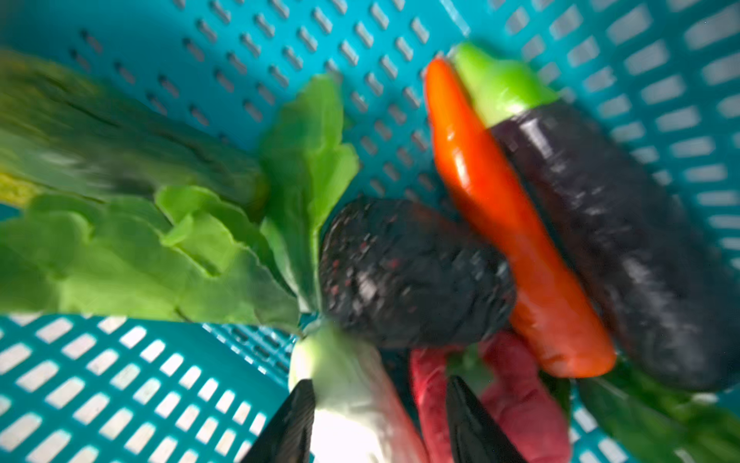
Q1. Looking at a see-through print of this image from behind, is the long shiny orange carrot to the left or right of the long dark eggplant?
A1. Right.

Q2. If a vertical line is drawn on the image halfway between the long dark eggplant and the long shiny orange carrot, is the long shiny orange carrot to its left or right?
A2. Left.

